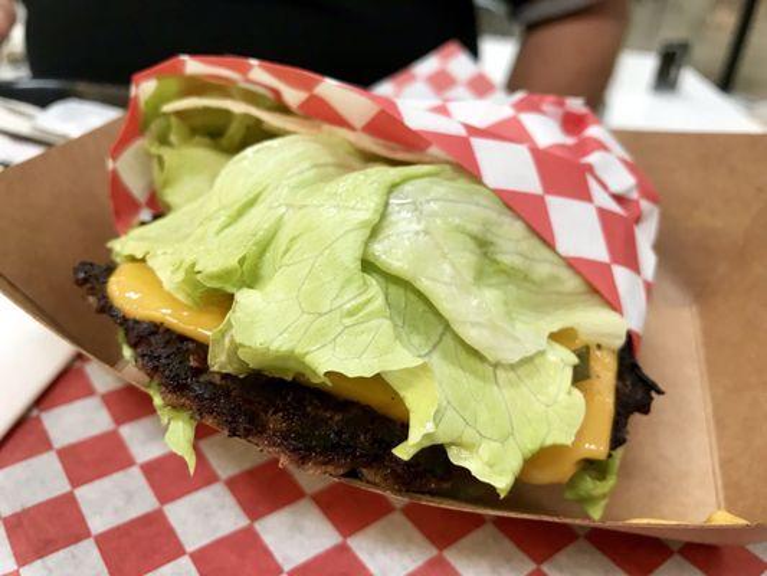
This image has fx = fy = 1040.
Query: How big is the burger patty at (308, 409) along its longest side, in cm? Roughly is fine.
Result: approximately 11 cm
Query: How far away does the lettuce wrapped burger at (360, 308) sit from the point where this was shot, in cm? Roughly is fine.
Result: approximately 19 cm
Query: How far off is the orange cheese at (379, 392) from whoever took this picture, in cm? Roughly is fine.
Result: approximately 21 cm
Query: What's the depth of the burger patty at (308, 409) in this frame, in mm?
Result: approximately 208 mm
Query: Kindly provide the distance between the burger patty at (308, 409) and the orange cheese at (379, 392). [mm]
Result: approximately 15 mm
